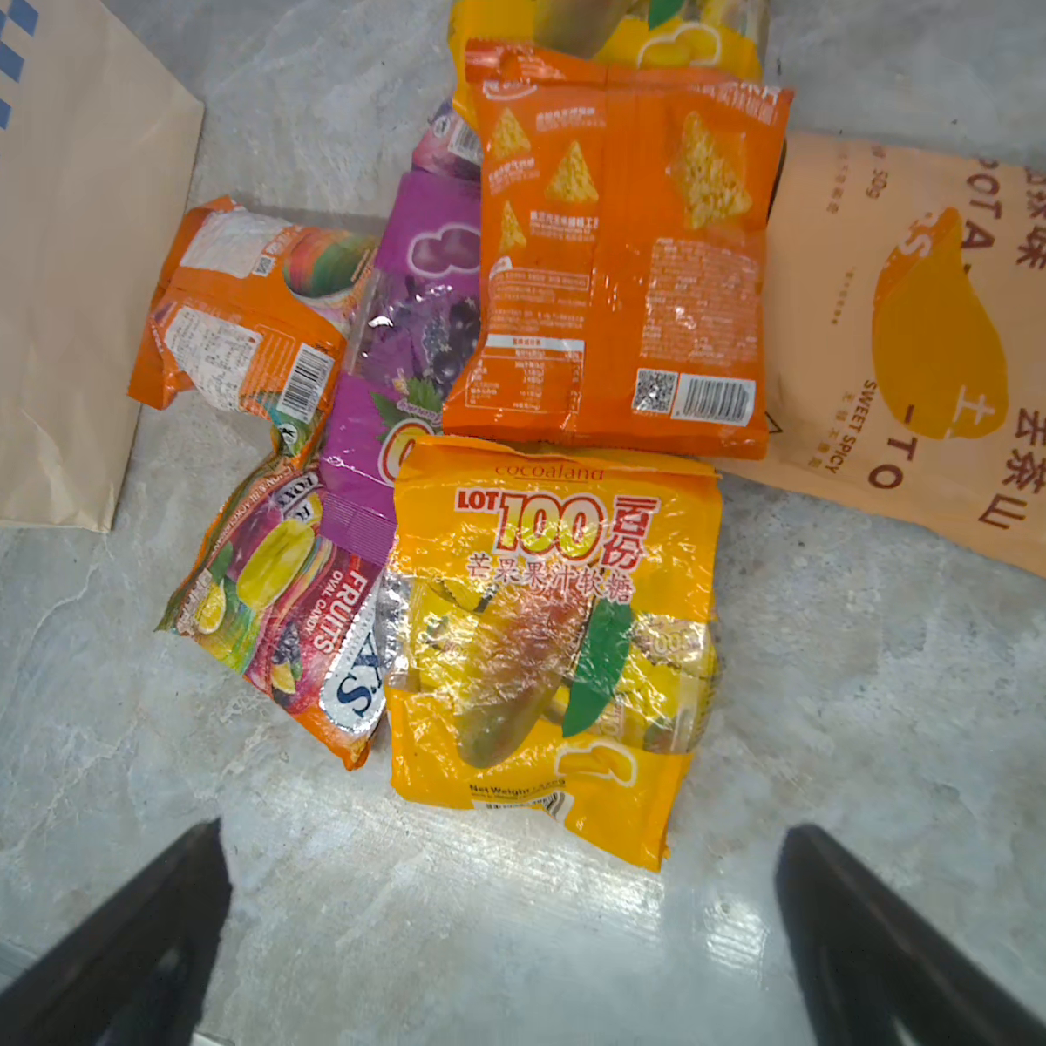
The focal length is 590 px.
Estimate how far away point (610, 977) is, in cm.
28.7
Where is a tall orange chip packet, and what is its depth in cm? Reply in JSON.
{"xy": [633, 161], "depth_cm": 22.1}
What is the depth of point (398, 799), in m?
0.322
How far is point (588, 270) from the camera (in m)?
0.231
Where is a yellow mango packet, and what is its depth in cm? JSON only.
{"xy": [546, 582], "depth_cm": 24.2}
